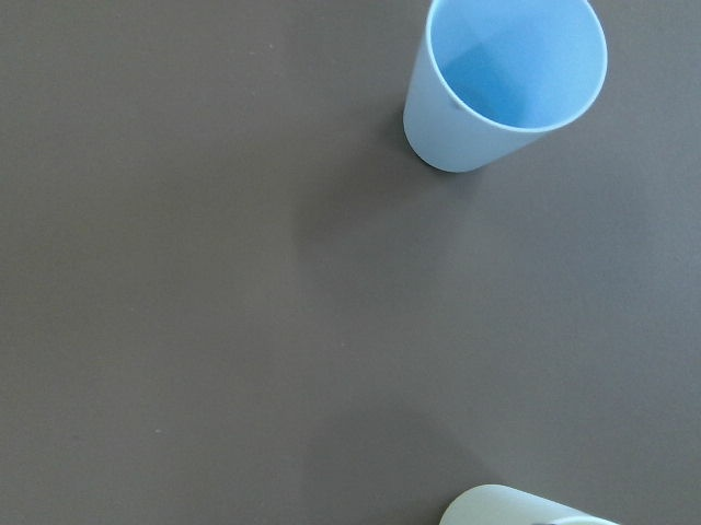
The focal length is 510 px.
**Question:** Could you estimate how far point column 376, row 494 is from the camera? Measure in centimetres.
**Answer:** 25.0

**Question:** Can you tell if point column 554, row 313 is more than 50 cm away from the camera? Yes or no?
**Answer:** No.

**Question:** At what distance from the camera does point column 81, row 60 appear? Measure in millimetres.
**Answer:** 263

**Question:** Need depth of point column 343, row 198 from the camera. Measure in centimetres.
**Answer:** 27.0

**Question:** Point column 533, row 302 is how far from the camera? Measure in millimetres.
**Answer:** 275

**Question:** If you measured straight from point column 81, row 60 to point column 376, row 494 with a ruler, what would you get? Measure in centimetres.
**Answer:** 26.7

